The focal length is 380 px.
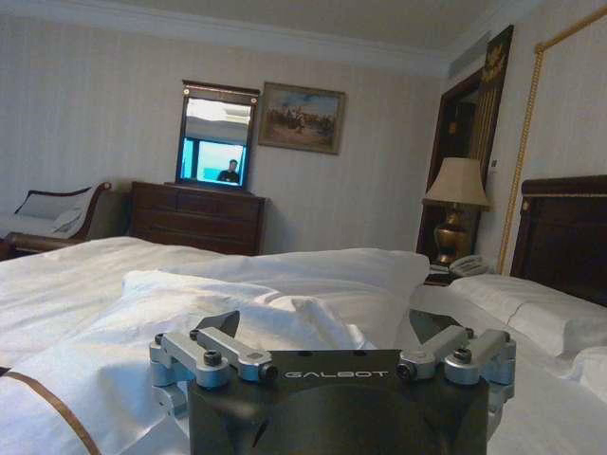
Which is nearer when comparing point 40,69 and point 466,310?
point 466,310

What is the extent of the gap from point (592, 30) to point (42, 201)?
426.3 centimetres

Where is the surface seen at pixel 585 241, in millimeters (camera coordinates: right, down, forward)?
(1172, 40, 1570)

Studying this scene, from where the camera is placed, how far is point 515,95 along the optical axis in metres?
2.33

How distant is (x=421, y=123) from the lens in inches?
144.65

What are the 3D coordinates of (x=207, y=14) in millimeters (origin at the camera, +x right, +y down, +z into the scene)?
(-908, -1980, 3398)

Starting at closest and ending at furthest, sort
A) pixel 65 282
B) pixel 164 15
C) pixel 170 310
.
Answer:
pixel 170 310 → pixel 65 282 → pixel 164 15

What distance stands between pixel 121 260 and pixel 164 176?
243.6cm

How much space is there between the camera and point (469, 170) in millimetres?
2372

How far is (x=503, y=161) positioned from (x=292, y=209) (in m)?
1.93

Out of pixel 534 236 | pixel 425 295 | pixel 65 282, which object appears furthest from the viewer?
pixel 534 236

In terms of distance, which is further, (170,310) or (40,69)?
(40,69)

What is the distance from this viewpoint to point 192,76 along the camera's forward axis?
355.7cm

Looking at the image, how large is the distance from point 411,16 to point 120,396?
3438 mm

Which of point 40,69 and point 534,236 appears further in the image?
point 40,69

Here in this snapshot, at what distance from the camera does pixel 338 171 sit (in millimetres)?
3687

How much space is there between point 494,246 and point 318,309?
2.16 m

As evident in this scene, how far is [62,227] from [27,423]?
10.974ft

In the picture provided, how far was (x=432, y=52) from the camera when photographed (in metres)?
3.58

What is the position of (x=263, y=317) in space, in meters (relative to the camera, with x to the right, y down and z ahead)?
(-0.050, 0.097, 0.428)

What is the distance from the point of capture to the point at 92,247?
149.8cm

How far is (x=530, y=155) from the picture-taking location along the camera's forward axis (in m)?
2.10

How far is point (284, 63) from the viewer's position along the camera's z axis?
3.57m
